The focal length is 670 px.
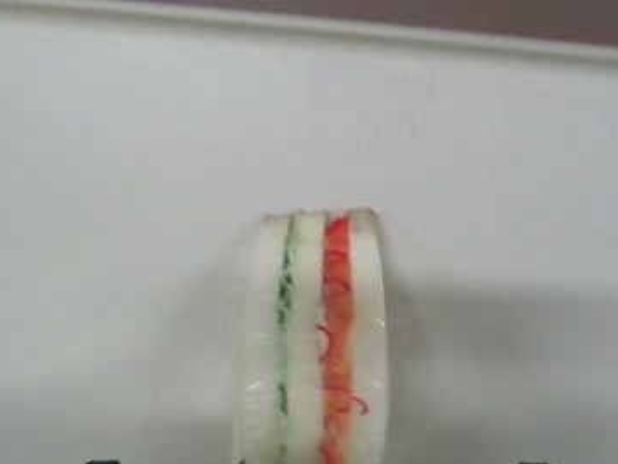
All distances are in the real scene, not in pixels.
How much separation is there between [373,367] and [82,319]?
0.127 meters

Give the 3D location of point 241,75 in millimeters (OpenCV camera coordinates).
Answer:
(-26, -63, 277)

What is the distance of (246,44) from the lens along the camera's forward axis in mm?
275

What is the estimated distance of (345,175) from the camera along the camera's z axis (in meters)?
0.280

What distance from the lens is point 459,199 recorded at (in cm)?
28.0

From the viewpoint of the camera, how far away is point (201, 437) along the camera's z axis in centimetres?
29.3

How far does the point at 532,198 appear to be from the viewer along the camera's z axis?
0.279 meters

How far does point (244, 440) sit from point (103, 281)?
0.096 metres

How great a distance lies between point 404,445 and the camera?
0.958 feet

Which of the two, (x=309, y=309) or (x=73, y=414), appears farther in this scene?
(x=73, y=414)

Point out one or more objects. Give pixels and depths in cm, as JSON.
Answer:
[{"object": "sandwich", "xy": [310, 431], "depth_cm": 23.4}, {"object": "tray", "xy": [23, 217], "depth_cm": 28.5}]

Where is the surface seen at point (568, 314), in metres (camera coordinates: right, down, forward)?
(0.114, 0.036, 0.284)

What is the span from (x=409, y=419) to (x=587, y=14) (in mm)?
188

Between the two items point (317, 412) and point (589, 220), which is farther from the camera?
point (589, 220)

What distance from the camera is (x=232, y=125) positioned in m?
0.279

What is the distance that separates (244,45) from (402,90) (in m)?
0.066

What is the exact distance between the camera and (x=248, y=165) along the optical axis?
0.280 meters
